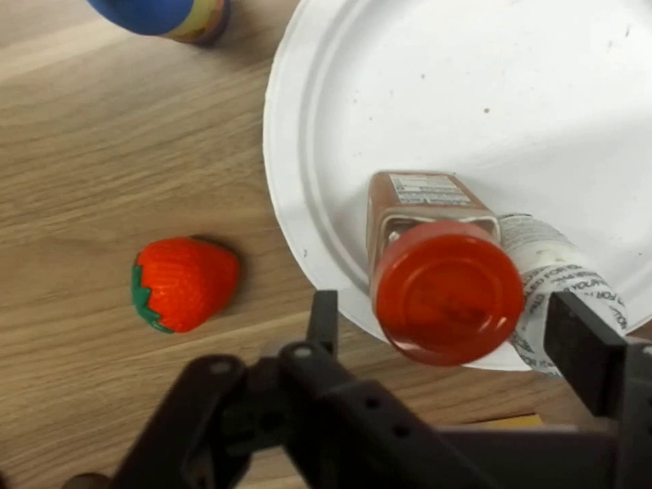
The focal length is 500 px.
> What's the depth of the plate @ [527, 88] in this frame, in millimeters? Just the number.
222
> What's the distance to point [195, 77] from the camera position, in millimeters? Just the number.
233
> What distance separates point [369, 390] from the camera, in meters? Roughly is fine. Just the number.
0.10
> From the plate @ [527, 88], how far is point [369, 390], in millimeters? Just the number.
179
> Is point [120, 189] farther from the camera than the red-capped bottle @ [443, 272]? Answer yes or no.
yes
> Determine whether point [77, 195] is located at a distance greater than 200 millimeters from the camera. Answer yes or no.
yes
